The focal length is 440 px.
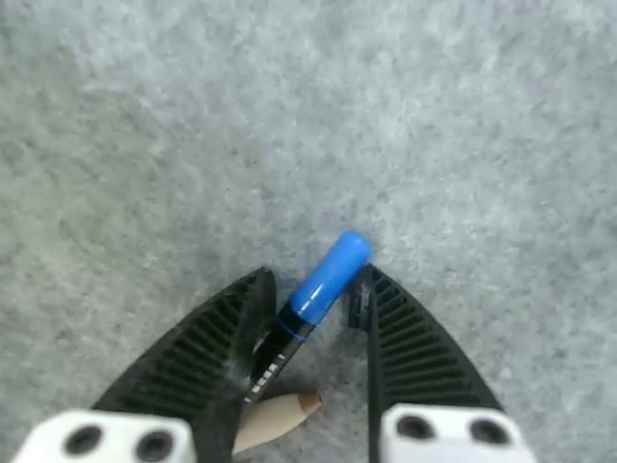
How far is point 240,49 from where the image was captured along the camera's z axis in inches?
3.82

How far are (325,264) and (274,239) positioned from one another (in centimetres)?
1.5

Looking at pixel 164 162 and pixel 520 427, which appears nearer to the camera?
pixel 164 162

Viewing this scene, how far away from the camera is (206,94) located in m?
0.100

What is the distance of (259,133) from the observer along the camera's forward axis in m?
0.104

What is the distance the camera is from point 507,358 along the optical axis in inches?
4.96

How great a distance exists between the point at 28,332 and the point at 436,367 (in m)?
0.110

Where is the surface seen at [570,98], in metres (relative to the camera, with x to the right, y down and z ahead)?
(0.061, -0.030, 0.101)

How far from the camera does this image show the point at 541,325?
0.122 metres

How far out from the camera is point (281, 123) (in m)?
0.103

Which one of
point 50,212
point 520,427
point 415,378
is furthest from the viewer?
point 520,427

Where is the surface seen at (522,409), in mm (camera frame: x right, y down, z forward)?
(66, 55, 133)

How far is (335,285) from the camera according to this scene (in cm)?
11.3

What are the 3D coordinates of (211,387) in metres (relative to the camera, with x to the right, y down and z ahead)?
(-0.019, 0.032, 0.089)

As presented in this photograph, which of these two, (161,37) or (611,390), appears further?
(611,390)

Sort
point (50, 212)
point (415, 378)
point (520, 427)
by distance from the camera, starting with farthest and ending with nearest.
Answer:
point (520, 427), point (50, 212), point (415, 378)

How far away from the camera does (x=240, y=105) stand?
10.1cm

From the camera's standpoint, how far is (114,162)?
0.348 ft

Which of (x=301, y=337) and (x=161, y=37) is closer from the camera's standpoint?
(x=161, y=37)

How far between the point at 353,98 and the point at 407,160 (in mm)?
20

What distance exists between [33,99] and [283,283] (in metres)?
0.074

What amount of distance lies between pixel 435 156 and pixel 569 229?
0.133ft

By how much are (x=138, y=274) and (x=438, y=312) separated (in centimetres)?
8.2
